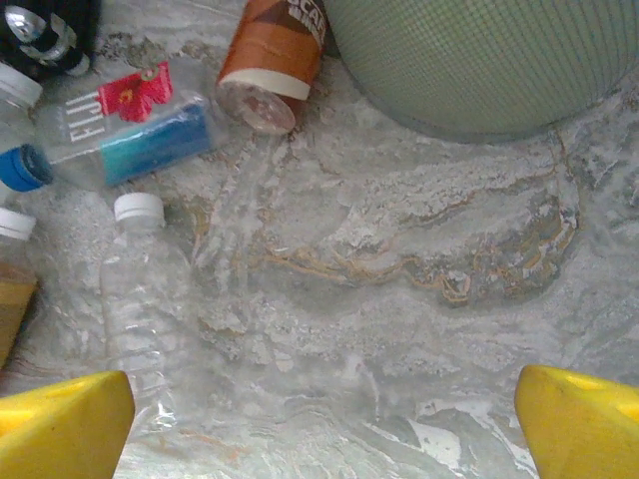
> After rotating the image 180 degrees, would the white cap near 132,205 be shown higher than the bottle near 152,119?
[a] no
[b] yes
[b]
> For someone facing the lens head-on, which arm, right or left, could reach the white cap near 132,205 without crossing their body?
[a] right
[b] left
[a]
